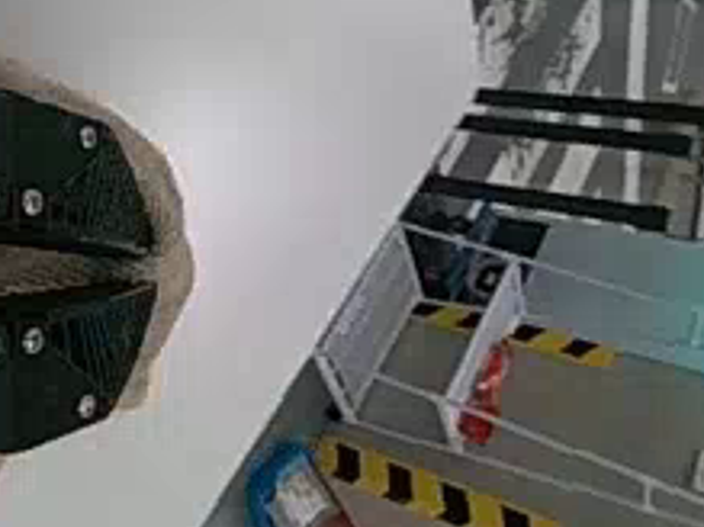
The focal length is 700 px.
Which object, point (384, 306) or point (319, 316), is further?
point (384, 306)

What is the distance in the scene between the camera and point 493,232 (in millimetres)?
2765

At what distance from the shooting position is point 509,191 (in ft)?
7.096

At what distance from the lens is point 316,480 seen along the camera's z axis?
2084 mm

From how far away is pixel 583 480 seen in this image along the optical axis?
1964mm

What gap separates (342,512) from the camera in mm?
2579

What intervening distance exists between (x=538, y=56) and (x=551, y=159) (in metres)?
0.713

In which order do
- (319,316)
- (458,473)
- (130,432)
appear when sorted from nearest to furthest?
(130,432) < (319,316) < (458,473)

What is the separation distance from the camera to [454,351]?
2373 mm

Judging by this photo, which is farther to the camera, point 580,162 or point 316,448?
point 580,162

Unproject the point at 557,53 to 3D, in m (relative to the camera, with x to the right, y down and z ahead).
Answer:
(1.066, -1.090, 3.555)

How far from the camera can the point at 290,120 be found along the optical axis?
48.9 cm

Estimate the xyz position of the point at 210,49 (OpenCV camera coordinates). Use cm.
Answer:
(-8.2, -12.5, 41.3)

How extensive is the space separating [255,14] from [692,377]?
6.781 ft

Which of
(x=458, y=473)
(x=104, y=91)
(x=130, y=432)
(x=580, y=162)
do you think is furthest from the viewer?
(x=580, y=162)

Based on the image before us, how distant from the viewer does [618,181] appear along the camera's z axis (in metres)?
5.442

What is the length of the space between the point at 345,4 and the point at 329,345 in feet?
5.327

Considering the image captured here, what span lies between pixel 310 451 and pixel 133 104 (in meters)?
1.869

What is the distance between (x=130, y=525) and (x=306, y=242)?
227 mm

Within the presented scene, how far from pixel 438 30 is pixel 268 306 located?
0.317m

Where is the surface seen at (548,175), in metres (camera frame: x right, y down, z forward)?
(1.099, -0.494, 3.850)

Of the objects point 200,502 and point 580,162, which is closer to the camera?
point 200,502

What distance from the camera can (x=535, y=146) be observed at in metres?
3.566
